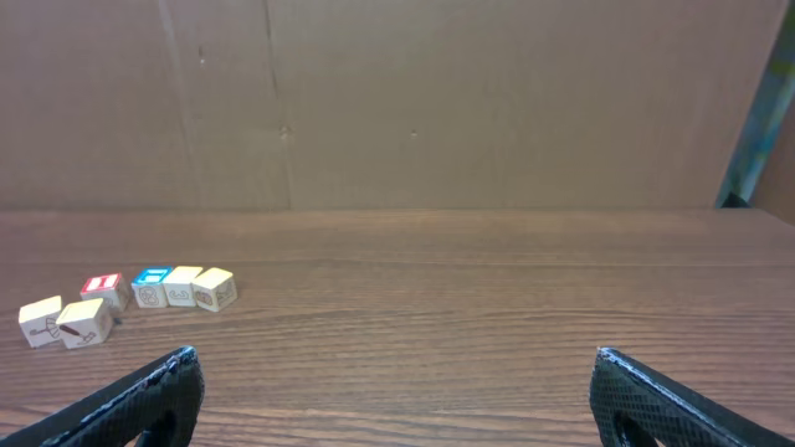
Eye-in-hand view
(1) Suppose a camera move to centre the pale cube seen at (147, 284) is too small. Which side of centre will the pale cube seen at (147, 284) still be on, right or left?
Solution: left
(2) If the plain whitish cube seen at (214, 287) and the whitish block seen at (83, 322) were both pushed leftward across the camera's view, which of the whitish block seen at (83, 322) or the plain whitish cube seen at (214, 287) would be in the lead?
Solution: the whitish block
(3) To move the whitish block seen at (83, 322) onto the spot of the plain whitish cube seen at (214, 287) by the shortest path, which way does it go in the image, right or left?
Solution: right
